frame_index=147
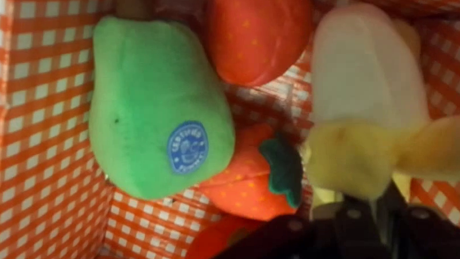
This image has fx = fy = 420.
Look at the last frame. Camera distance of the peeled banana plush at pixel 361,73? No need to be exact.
around 0.15 metres

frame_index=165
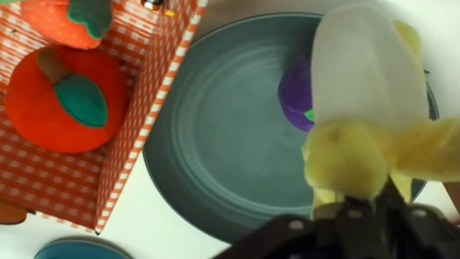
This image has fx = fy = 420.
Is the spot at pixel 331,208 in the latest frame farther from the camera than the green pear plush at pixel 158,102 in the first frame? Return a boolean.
false

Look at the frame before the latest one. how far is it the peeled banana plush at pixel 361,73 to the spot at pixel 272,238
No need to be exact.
around 0.07 metres

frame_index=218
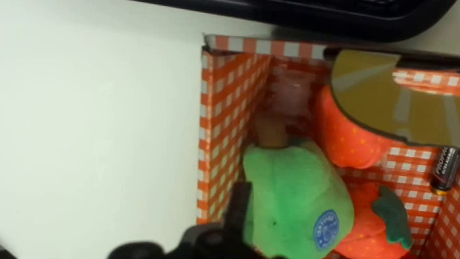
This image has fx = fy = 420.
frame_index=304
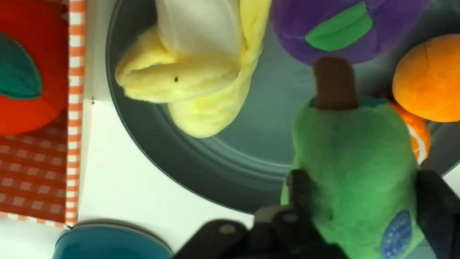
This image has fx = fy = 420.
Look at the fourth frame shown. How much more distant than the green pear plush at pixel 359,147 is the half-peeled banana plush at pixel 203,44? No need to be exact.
around 0.07 metres

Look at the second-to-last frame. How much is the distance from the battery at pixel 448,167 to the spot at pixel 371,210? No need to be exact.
around 0.06 metres

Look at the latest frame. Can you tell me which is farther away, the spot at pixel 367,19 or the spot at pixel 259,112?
the spot at pixel 259,112

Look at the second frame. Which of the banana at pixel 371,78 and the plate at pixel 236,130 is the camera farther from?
the plate

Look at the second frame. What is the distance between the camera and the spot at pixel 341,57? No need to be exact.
around 0.17 metres

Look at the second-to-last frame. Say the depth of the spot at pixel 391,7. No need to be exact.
around 0.23 metres

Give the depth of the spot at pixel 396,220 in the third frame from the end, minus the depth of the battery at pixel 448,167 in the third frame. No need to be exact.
-0.13 metres

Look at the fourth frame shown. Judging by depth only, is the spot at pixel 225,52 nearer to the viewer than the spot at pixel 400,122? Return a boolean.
false

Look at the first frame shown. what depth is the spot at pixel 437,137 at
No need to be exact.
around 0.13 metres

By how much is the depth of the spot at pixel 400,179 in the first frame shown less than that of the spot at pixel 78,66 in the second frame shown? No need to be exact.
0.16 metres

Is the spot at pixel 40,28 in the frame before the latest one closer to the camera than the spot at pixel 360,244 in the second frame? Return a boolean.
false

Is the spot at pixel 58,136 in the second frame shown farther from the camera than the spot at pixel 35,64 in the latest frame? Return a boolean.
true

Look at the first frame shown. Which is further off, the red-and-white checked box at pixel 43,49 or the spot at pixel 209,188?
the spot at pixel 209,188

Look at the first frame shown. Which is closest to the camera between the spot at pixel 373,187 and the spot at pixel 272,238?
the spot at pixel 272,238

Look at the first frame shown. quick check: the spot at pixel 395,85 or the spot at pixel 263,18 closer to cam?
the spot at pixel 395,85

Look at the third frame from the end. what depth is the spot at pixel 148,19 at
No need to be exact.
around 0.33 metres

